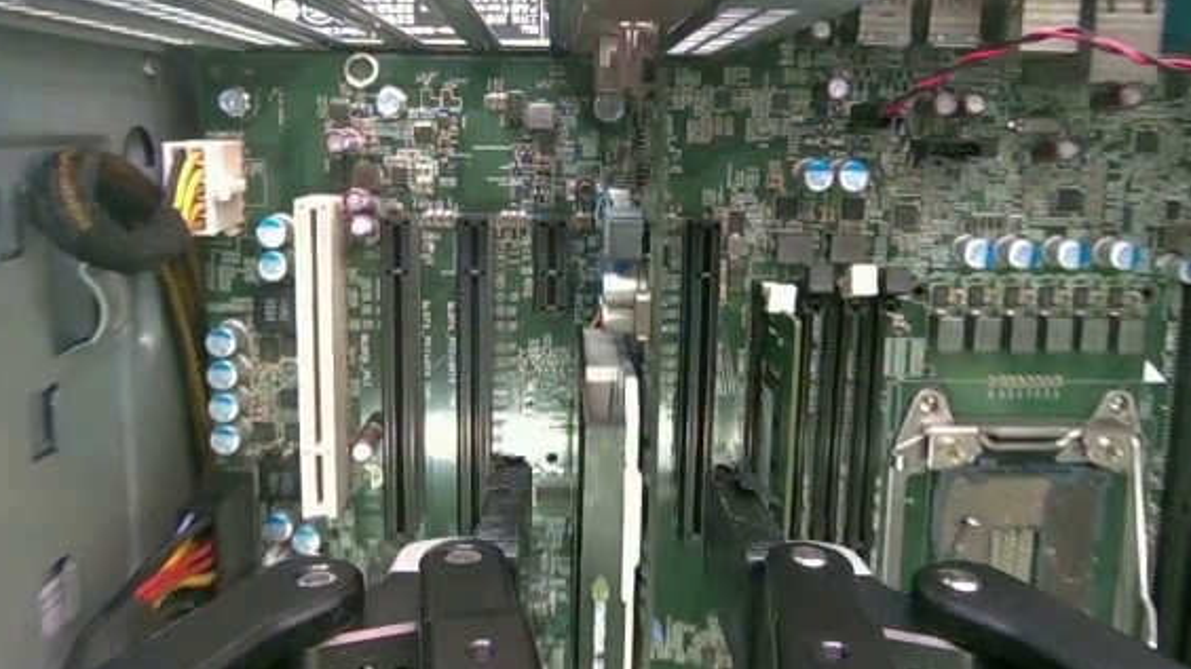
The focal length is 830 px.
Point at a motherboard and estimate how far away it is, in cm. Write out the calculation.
Location: (501, 266)
Edges: (209, 386), (1176, 347)
Apparent size = sqrt((1176 - 209)^2 + (386 - 347)^2) = 968 px
Actual size: about 27.2 cm
Depth = focal length * actual size / apparent size = 830 * 27.2 / 968 = 23.3 cm
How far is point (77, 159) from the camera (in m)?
0.168
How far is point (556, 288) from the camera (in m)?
0.225
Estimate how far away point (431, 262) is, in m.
0.228
